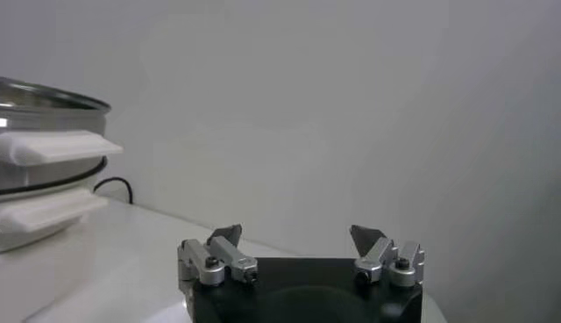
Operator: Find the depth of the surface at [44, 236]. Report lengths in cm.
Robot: ~27.7 cm
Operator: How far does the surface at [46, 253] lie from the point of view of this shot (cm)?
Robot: ~28.5 cm
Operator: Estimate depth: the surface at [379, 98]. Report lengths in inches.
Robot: ~18.8 in
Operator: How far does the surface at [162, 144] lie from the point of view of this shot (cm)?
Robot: ~58.3 cm
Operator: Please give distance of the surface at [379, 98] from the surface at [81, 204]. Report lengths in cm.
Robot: ~43.4 cm
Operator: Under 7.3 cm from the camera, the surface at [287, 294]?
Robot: No
